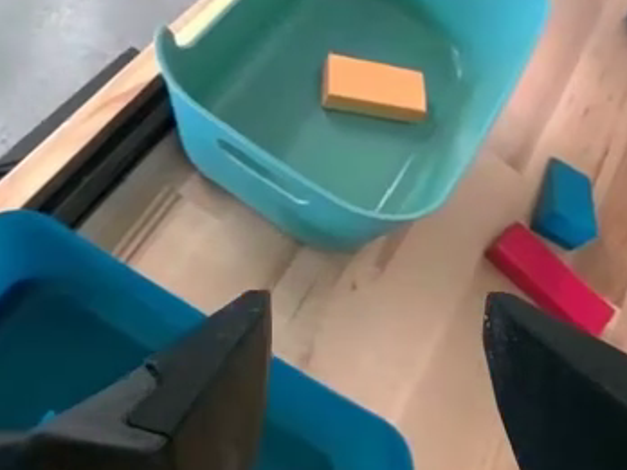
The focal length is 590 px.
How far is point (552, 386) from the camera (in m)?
0.082
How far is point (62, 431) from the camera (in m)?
0.057
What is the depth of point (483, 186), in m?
0.358
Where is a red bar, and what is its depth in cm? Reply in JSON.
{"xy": [548, 276], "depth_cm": 32.6}
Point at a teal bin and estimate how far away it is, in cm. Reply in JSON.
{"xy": [280, 180], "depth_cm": 25.1}
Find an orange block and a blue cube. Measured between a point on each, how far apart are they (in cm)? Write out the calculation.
Orange block: at (377, 85), depth ≈ 34.4 cm
Blue cube: at (566, 204), depth ≈ 34.4 cm
Offset in the image plane ≈ 13.2 cm
Depth offset = 34.4 - 34.4 = 0.0 cm
Straight-line distance = sqrt(offset in the image plane^2 + depth offset^2) = sqrt(13.2^2 + 0.0^2) = 13.2 cm
